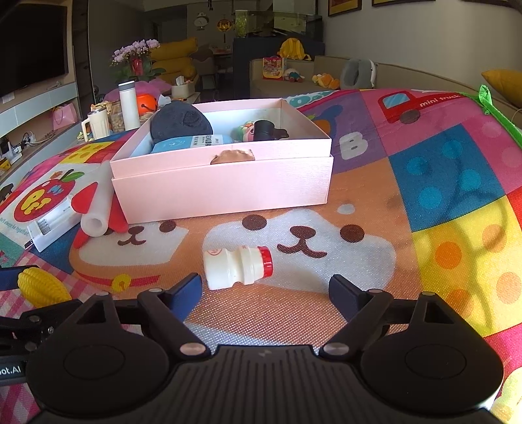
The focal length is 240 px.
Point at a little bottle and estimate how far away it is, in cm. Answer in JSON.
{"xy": [245, 265], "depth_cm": 14.8}
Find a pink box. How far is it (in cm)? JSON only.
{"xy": [175, 184], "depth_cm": 19.5}
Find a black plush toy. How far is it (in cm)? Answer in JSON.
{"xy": [178, 118], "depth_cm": 26.5}
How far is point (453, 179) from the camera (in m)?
0.17
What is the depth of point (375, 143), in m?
0.25
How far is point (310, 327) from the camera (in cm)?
13.5
